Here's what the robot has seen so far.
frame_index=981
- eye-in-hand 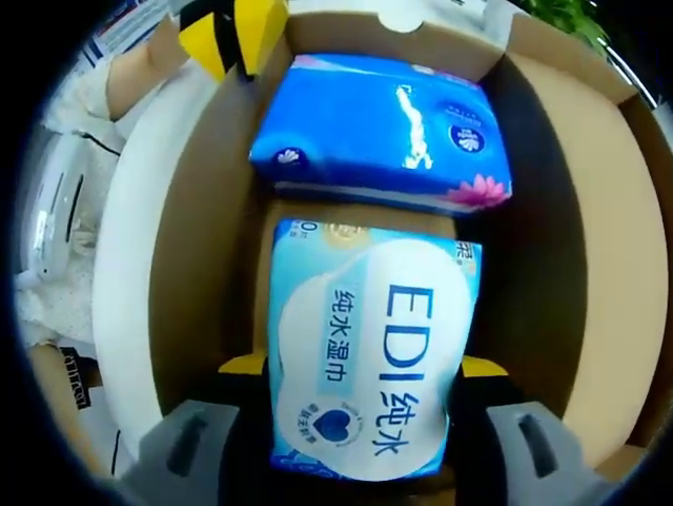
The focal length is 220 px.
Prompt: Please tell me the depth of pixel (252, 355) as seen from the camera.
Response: The photo places pixel (252, 355) at a depth of 90 millimetres.

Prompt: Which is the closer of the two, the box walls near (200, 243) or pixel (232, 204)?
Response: Comparing the box walls near (200, 243) and pixel (232, 204), the smaller distance from the camera belongs to the box walls near (200, 243).

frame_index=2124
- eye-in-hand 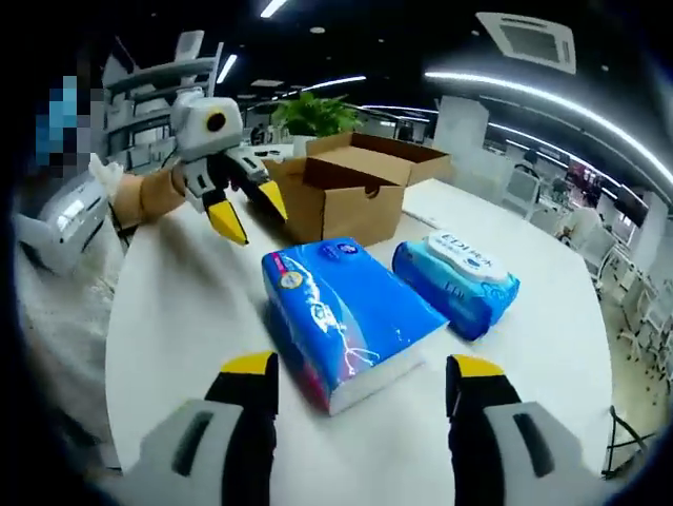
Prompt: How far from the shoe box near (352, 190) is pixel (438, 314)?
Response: The real-world distance between pixel (438, 314) and the shoe box near (352, 190) is approximately 177 millimetres.

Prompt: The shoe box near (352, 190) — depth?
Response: From where the picture was taken, the shoe box near (352, 190) is about 257 millimetres away.

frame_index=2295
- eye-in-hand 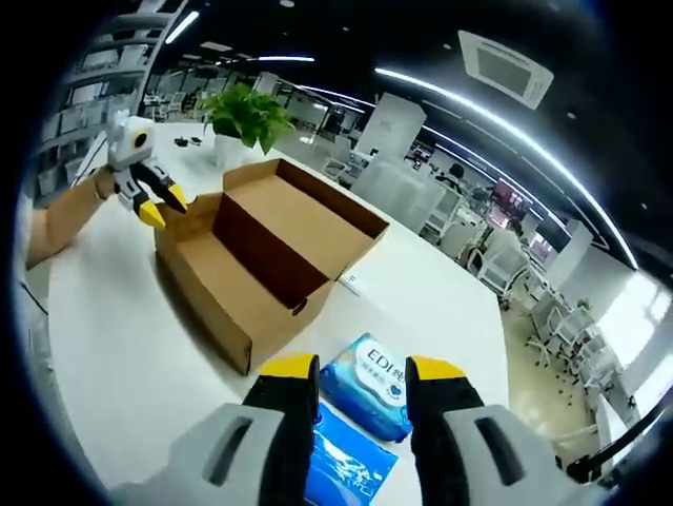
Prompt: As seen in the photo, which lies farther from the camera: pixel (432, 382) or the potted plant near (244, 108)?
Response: Depth comparison of pixel (432, 382) and the potted plant near (244, 108): the farther is the potted plant near (244, 108).

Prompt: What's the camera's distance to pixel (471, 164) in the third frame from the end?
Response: Pixel (471, 164) in the third frame from the end has a depth from the camera of 89 millimetres.

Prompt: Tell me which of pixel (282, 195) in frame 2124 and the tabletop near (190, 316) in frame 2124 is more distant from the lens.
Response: Checking pixel (282, 195) in frame 2124 against the tabletop near (190, 316) in frame 2124, the farther from the camera turns out to be pixel (282, 195) in frame 2124.

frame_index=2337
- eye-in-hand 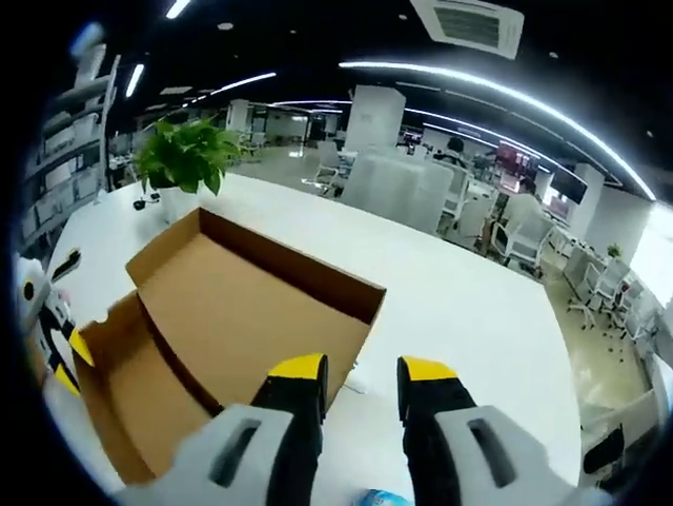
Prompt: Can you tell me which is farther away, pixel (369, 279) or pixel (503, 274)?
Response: Comparing pixel (369, 279) with pixel (503, 274), the object at greater depth is pixel (503, 274).

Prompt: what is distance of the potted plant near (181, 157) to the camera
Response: The estimated depth of the potted plant near (181, 157) from the camera is 404 millimetres.

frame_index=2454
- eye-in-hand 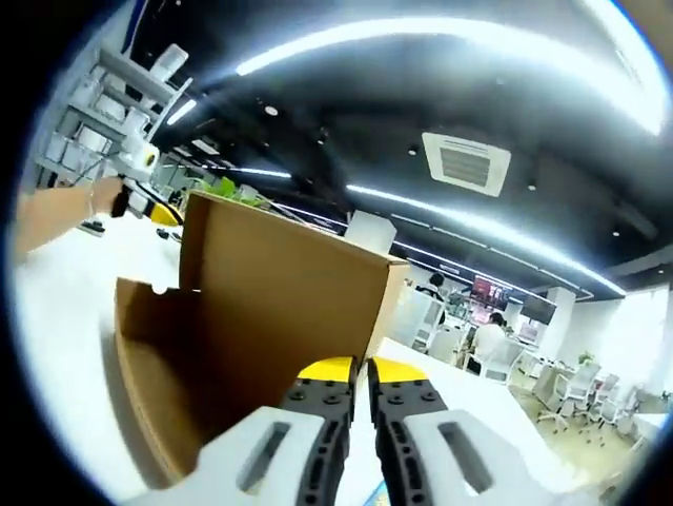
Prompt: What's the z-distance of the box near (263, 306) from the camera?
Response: The distance from the camera to the box near (263, 306) is 191 millimetres.

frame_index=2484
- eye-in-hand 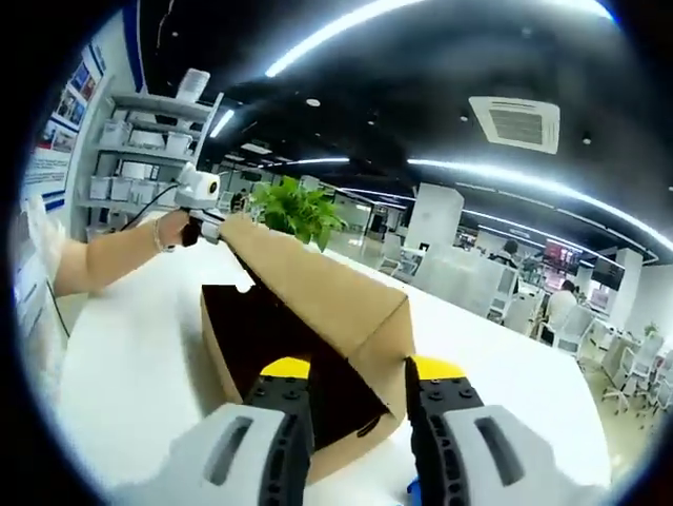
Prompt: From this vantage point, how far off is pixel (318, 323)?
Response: The depth of pixel (318, 323) is 93 millimetres.

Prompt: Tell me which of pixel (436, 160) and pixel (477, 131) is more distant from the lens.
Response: Between pixel (436, 160) and pixel (477, 131), the more distant from the lens is pixel (436, 160).

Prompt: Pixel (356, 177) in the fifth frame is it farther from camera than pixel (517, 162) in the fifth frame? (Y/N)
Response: Y

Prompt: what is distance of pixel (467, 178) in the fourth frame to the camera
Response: The camera is separated from pixel (467, 178) in the fourth frame by 1873 millimetres.

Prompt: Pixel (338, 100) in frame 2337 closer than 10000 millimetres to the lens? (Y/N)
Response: Y

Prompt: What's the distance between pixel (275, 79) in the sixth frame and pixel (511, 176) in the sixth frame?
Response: Pixel (511, 176) in the sixth frame lies at a distance from pixel (275, 79) in the sixth frame of about 3934 millimetres.

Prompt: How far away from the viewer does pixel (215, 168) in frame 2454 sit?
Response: Pixel (215, 168) in frame 2454 appears at a camera distance of 5083 millimetres.

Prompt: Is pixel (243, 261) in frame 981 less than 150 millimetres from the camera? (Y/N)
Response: Y

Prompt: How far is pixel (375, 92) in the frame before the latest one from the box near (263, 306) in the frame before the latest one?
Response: Measured in 3D, the distance from pixel (375, 92) in the frame before the latest one to the box near (263, 306) in the frame before the latest one is 2363 millimetres.

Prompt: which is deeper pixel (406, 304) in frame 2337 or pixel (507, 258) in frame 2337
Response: Of the two, pixel (406, 304) in frame 2337 and pixel (507, 258) in frame 2337, the farther is pixel (507, 258) in frame 2337.

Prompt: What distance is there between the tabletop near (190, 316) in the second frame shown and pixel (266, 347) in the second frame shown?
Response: The distance from the tabletop near (190, 316) in the second frame shown to pixel (266, 347) in the second frame shown is 92 millimetres.

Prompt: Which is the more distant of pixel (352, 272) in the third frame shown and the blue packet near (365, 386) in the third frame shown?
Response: Measured from the camera, the farther of pixel (352, 272) in the third frame shown and the blue packet near (365, 386) in the third frame shown is pixel (352, 272) in the third frame shown.

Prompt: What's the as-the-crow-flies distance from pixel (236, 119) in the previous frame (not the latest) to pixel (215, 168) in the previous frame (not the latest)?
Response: Taking depth into account, pixel (236, 119) in the previous frame (not the latest) and pixel (215, 168) in the previous frame (not the latest) are 2746 millimetres apart.

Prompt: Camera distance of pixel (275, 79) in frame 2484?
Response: Looking through the camera, pixel (275, 79) in frame 2484 is about 2138 millimetres away.

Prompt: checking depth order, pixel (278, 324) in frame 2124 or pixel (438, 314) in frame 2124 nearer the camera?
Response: Comparing pixel (278, 324) in frame 2124 with pixel (438, 314) in frame 2124, the nearer to the camera is pixel (438, 314) in frame 2124.

